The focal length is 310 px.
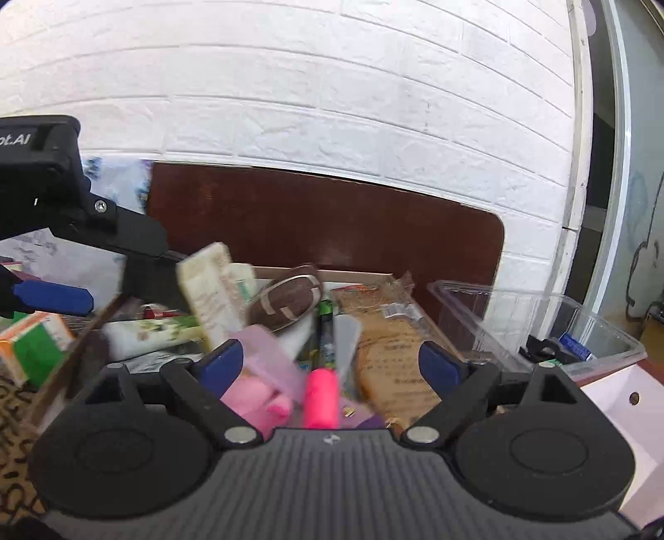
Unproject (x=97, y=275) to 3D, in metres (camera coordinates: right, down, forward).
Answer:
(-0.320, 0.003, 0.328)

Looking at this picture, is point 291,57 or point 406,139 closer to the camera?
point 291,57

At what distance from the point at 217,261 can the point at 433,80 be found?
0.387 meters

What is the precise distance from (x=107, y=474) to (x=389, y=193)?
1.222ft

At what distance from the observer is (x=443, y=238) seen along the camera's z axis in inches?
15.42

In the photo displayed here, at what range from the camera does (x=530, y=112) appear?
15.95 inches

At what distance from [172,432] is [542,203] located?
59.9 centimetres

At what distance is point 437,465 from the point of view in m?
0.047

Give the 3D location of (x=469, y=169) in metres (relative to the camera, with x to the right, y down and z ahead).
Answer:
(0.203, -0.156, 0.418)

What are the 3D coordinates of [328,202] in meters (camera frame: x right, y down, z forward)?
(-0.007, -0.083, 0.358)

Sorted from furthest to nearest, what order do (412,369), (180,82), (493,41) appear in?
(493,41)
(180,82)
(412,369)

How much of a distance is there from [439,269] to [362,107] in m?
0.240

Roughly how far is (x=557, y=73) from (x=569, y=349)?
0.512 m

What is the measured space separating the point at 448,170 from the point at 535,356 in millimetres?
288

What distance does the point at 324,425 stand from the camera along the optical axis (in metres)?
0.134

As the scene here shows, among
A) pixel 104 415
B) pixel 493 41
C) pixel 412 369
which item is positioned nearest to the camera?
pixel 104 415

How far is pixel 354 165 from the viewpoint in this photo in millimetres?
388

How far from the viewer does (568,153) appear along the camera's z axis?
441 millimetres

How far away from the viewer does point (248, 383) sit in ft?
0.538

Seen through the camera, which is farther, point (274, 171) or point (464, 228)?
point (464, 228)

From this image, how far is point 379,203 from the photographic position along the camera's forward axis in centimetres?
36.7

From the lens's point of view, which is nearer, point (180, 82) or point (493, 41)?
point (180, 82)

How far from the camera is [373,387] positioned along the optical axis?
0.186 meters
